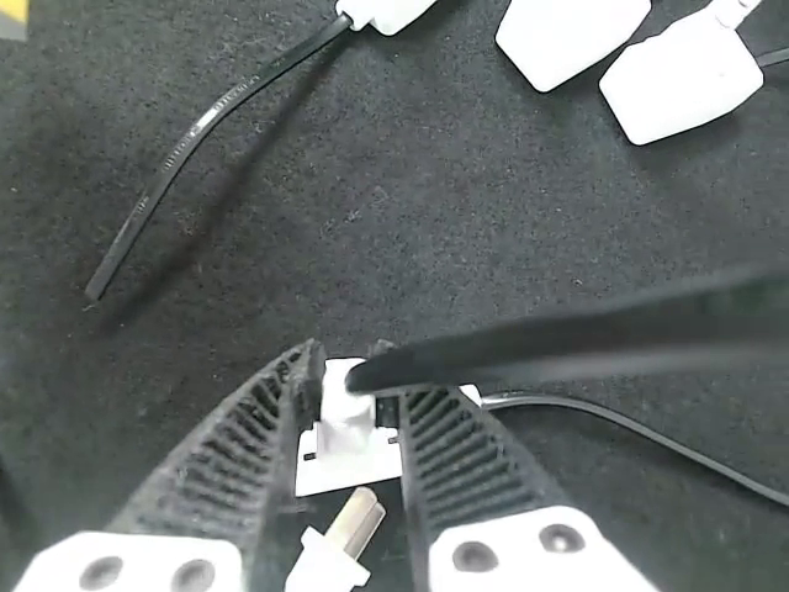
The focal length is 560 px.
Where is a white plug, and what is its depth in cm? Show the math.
Location: (672, 83)
Edges: (669, 25), (719, 116)
Size in the image = sqrt((719 - 669)**2 + (116 - 25)**2) = 104 px
Real size ~ 3.5 cm
Distance = focal length * real size / size in the image = 560 * 3.5 / 104 = 18.8 cm
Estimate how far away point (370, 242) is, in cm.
17.3
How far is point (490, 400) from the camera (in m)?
0.164
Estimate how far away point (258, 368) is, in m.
0.159
